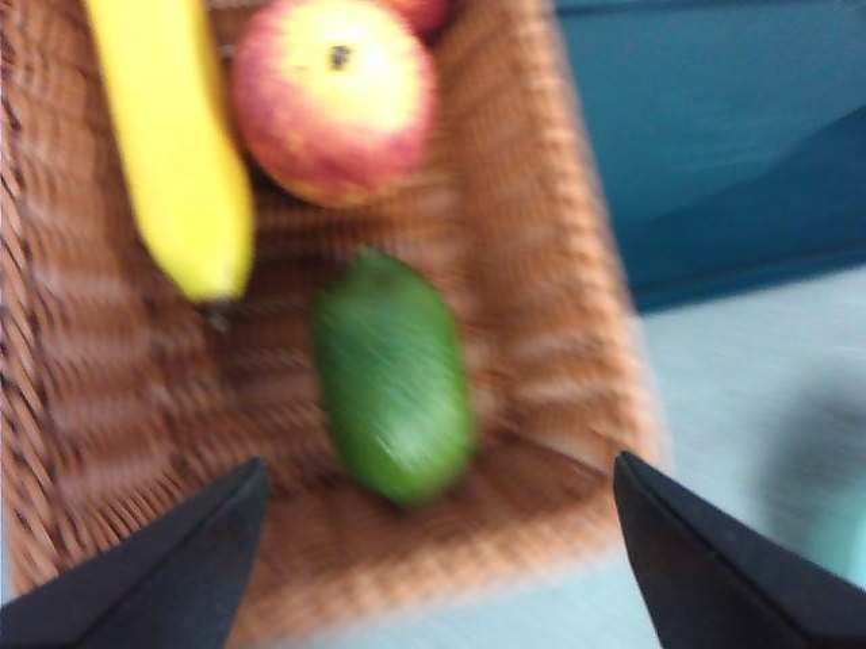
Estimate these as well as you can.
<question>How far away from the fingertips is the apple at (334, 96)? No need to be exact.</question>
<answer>About 13 cm from the apple at (334, 96).</answer>
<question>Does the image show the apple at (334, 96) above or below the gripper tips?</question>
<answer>In the image, the apple at (334, 96) is above the gripper tips.</answer>
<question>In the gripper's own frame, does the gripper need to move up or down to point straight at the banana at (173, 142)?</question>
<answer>Move the gripper up.</answer>
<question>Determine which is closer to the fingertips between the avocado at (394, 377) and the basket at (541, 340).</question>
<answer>Go with the avocado.</answer>
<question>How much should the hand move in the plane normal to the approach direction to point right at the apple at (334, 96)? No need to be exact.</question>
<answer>It's 4 cm left and 7 cm up in the gripper's frame.</answer>
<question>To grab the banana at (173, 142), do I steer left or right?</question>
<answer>For the banana at (173, 142), it's left.</answer>
